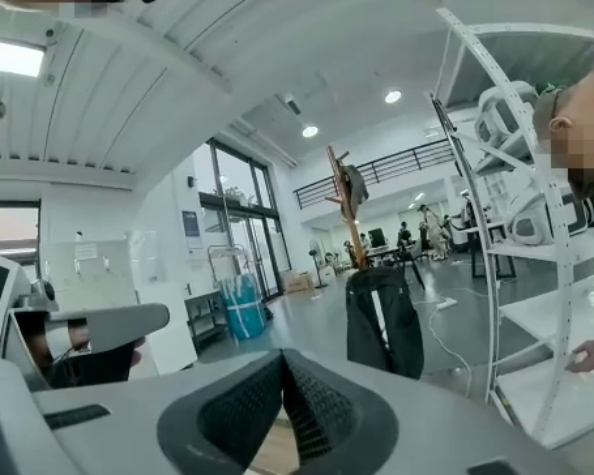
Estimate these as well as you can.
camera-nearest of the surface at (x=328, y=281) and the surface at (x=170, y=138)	The surface at (x=170, y=138).
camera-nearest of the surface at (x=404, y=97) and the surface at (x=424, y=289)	The surface at (x=424, y=289).
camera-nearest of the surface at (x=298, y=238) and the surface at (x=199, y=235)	The surface at (x=199, y=235).
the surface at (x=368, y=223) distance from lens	6.56m.
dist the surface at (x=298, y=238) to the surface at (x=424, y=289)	4.39m.
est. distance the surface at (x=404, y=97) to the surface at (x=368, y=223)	4.14m.
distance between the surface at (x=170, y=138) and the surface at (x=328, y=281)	5.54m.
